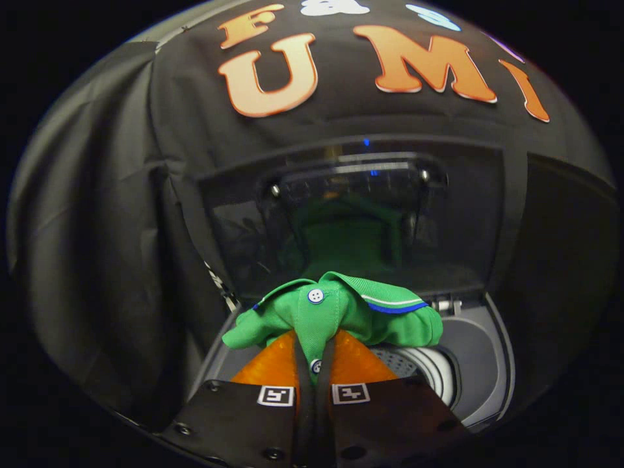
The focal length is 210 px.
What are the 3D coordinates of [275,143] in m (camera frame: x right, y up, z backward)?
(-0.097, 0.276, -0.507)

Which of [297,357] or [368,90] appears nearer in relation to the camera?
[297,357]

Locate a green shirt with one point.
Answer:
(340, 312)

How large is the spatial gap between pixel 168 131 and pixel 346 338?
776mm

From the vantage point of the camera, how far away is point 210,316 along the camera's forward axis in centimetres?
64.7

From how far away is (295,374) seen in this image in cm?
7.6

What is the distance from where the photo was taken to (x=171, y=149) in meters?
0.509

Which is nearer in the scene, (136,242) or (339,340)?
(339,340)

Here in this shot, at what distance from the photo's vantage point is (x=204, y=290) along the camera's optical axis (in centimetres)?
64.4

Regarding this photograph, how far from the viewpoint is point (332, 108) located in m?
0.430

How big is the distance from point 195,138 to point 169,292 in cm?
55.3

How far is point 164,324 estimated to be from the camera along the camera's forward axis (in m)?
0.423

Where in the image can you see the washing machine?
[478, 337]

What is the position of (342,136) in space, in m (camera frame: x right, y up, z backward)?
(0.075, 0.275, -0.460)

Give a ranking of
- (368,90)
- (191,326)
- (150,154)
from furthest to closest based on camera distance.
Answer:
(191,326)
(150,154)
(368,90)

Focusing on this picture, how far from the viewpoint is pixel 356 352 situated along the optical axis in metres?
0.093

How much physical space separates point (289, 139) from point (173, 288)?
0.601 meters

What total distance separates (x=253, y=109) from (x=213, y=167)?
0.778 feet

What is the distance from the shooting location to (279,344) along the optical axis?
0.348 feet

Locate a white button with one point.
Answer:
(316, 295)
